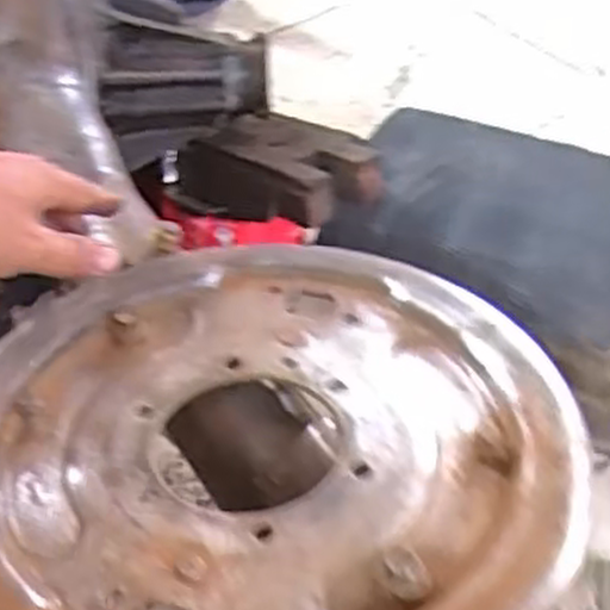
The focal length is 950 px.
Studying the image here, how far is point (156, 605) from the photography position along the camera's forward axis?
38.1cm

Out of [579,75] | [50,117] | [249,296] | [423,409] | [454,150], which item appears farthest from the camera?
[579,75]

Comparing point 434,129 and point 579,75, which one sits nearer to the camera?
point 434,129

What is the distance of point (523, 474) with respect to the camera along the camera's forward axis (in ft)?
1.39

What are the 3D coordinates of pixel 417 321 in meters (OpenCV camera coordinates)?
(0.060, 0.009, 0.524)

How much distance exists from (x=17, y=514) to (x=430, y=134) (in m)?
0.74

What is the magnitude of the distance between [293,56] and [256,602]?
1.09 metres

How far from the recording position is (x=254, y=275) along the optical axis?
21.76 inches

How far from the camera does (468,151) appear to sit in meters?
1.01

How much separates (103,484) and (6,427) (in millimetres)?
62

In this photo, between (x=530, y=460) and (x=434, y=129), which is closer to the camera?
(x=530, y=460)

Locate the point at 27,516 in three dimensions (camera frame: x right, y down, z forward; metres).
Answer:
(-0.130, 0.099, 0.426)

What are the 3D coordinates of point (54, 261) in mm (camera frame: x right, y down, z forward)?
(-130, -23, 480)

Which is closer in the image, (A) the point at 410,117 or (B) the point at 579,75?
(A) the point at 410,117

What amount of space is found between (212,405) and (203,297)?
0.07 meters

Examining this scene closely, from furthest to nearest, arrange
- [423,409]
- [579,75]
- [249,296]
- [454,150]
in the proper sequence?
[579,75] → [454,150] → [249,296] → [423,409]

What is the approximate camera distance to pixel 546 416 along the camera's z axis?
448 millimetres

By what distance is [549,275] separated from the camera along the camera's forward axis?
2.905 ft

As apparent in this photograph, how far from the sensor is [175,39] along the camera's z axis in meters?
0.81

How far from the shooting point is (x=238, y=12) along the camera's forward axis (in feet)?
4.71

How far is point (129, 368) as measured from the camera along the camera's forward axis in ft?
1.66

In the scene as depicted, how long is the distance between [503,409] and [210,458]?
0.15 m

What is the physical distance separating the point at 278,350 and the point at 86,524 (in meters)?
0.14
